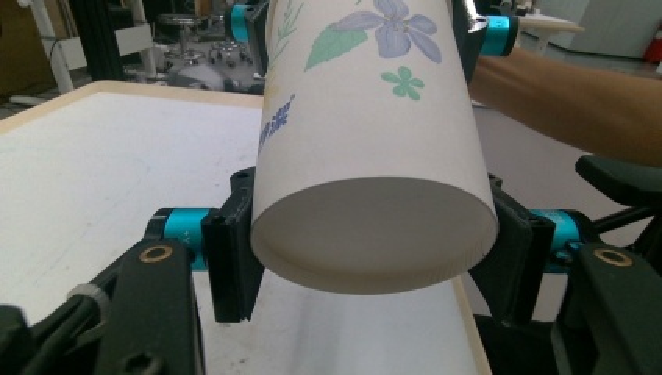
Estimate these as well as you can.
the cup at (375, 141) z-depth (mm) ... 65
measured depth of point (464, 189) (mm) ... 65
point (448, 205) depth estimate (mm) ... 68
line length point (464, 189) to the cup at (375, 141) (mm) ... 20
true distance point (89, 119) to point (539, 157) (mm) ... 2224
